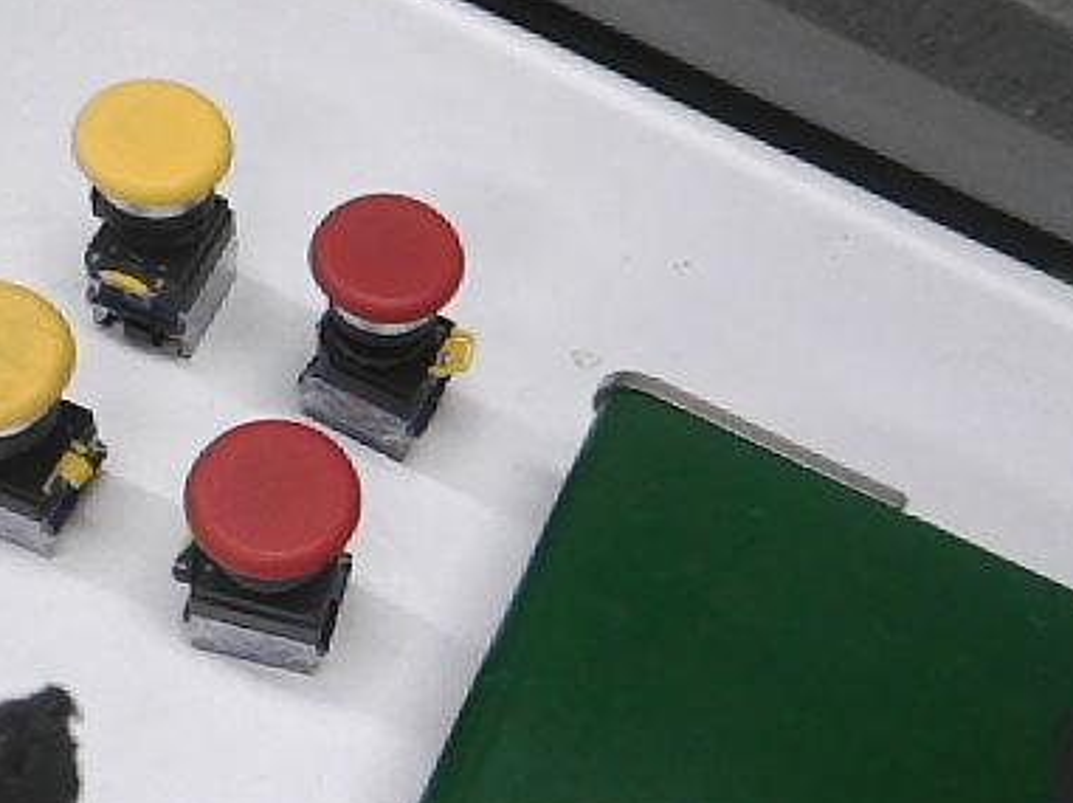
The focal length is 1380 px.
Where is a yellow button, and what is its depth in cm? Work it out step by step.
Location: (153, 145)
Edge pixels: (74, 143), (232, 143)
Apparent span = 232 - 74 = 158 px
True span ≈ 3.7 cm
Depth = focal length * true span / apparent span = 1380 * 3.7 / 158 = 32.3 cm
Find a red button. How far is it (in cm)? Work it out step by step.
Location: (271, 491)
Edge pixels: (187, 500), (359, 500)
Apparent span = 359 - 187 = 172 px
True span ≈ 3.7 cm
Depth = focal length * true span / apparent span = 1380 * 3.7 / 172 = 29.7 cm
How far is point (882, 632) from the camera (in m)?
0.327
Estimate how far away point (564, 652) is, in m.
0.308
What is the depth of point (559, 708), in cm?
30.2
